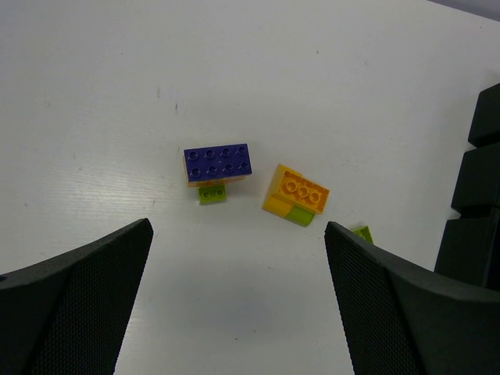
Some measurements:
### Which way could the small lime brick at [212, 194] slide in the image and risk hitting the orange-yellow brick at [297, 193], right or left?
right

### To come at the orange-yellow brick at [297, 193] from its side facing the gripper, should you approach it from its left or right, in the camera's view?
left

